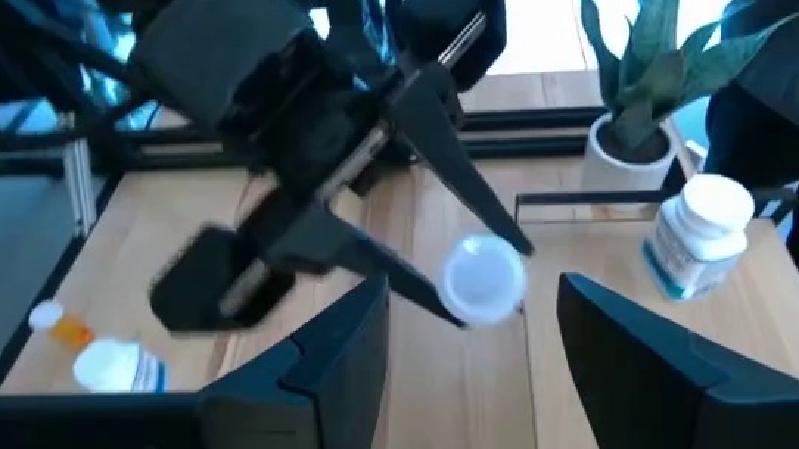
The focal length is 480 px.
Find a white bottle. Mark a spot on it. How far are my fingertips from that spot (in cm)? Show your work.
Where the fingertips would meet: at (483, 293), depth ~ 10.9 cm
White bottle: at (696, 242), depth ~ 28.8 cm
Ahead = object depth - fingertip depth = 28.8 - 10.9 = 17.9 cm
Right of the fingertips ~ 14.6 cm
Down from the fingertips ~ 0.0 cm
Straight-line distance = sqrt(ahead**2 + right**2 + down**2) = sqrt(17.9**2 + 14.6**2 + 0.0**2) = 23.1 cm
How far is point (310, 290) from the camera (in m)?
0.525
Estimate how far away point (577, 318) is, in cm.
9.5
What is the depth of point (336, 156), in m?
0.180
